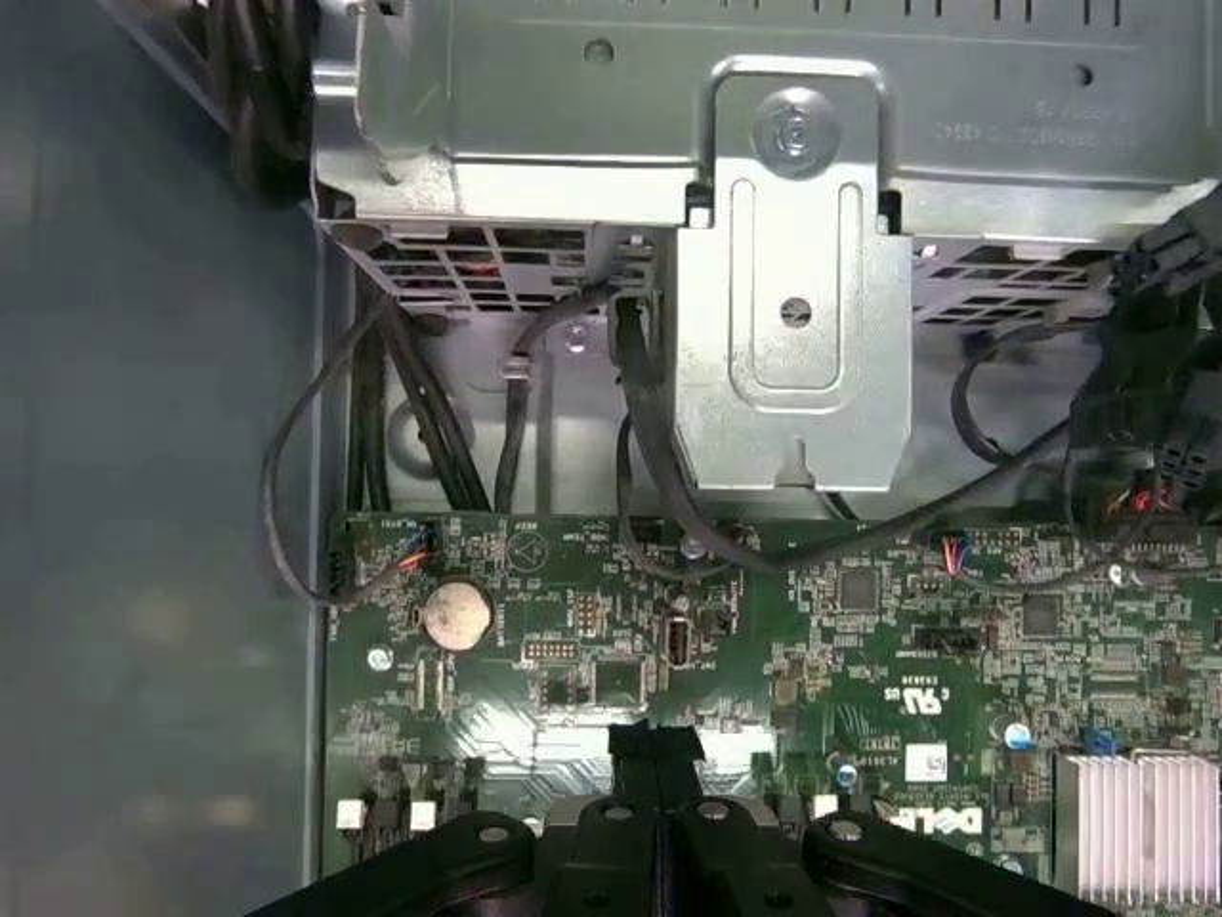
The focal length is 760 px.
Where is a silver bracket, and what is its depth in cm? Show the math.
Position in the image: (795, 281)
Opposite edges: (792, 58), (792, 467)
Span in the image = 467 - 58 = 409 px
True span ≈ 8.5 cm
Depth = focal length · true span / span in the image = 760 · 8.5 / 409 = 15.8 cm
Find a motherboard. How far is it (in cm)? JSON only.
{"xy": [982, 711], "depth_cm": 23.8}
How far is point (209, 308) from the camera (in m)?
0.160
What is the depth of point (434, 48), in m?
0.146
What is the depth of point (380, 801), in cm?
21.4
